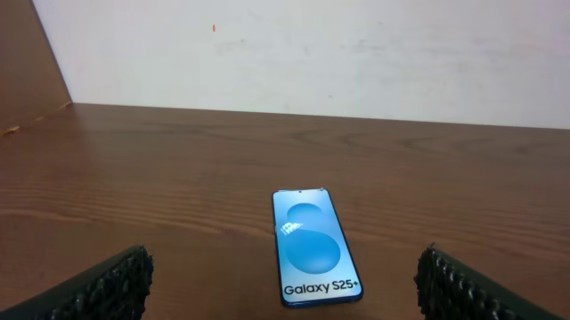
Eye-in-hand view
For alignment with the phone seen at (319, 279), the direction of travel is right.
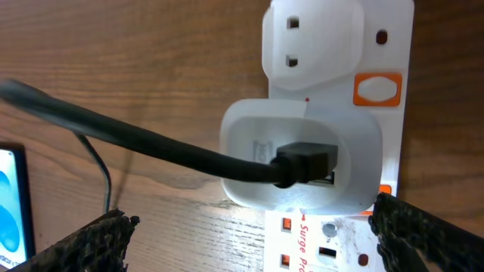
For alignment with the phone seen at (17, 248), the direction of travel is left.
